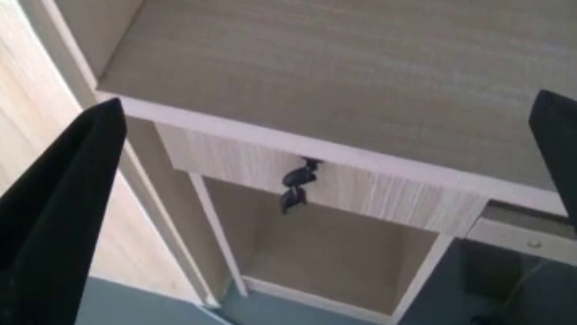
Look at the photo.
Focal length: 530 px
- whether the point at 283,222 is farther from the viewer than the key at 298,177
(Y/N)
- Y.
